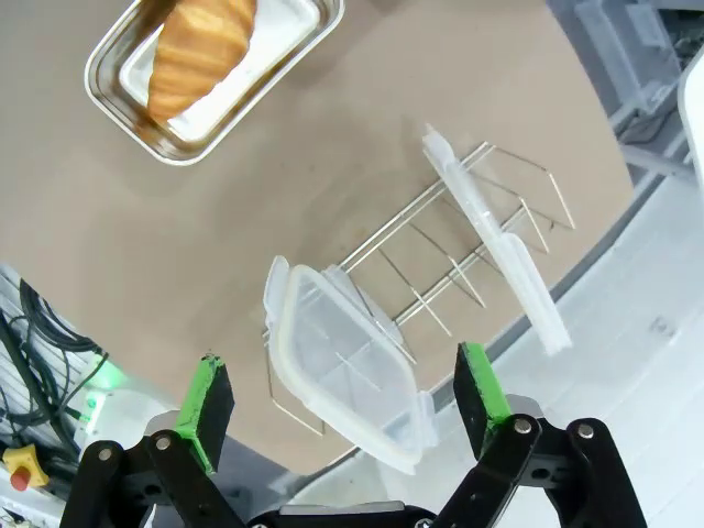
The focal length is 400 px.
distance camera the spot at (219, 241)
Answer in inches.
13.9 inches
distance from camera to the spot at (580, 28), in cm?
119.3 centimeters
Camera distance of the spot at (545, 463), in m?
0.086 meters
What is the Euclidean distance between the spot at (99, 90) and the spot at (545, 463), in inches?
15.7 inches
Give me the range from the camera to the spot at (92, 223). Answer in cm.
32.1 centimeters
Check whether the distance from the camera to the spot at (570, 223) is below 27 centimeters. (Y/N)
N
